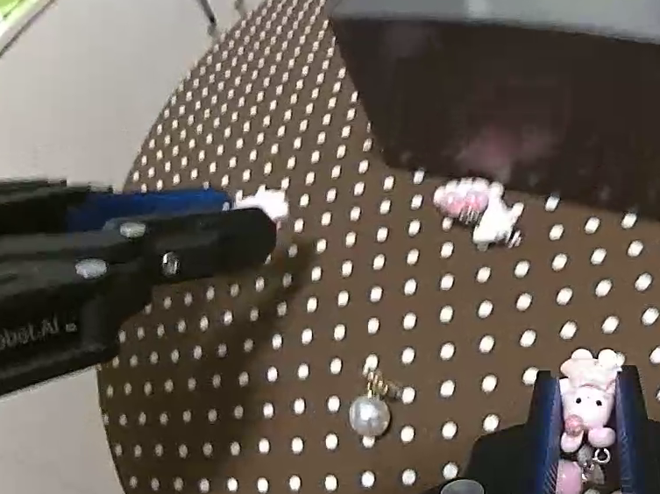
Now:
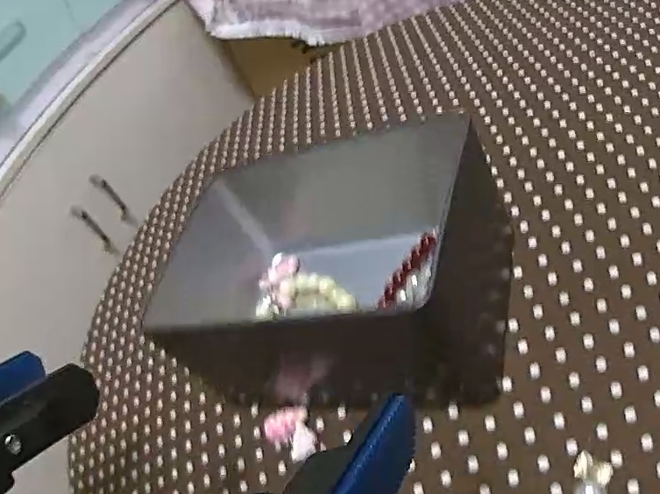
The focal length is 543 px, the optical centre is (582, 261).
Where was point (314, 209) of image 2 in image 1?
out of view
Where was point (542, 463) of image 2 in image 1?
out of view
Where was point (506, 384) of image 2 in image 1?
out of view
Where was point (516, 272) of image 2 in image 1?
out of view
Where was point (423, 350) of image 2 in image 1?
out of view
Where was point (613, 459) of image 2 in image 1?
out of view
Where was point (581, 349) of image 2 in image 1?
out of view
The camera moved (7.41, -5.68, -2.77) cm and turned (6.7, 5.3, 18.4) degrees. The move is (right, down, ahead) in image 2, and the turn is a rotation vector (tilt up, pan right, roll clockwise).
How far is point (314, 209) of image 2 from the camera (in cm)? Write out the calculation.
Match in image 1: out of view, so can't triangulate
Depth ≈ 24.8 cm
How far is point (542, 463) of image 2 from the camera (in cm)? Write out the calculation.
Match in image 1: out of view, so can't triangulate
Depth ≈ 18.5 cm
